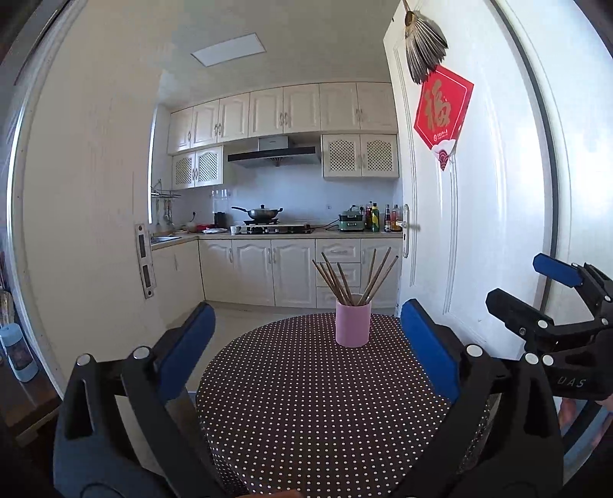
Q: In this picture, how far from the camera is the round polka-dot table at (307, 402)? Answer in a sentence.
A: From where the picture was taken, the round polka-dot table at (307, 402) is about 12.6 in away.
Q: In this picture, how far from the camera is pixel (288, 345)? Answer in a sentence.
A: From where the picture was taken, pixel (288, 345) is about 19.9 in away.
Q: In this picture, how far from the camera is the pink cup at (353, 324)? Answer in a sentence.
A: From where the picture was taken, the pink cup at (353, 324) is about 19.0 in away.
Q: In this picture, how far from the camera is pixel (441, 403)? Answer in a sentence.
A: From where the picture was taken, pixel (441, 403) is about 10.6 in away.
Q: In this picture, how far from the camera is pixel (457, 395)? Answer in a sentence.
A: From where the picture was taken, pixel (457, 395) is about 2.1 in away.
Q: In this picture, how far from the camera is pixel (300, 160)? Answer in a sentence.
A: From where the picture was taken, pixel (300, 160) is about 90.6 in away.
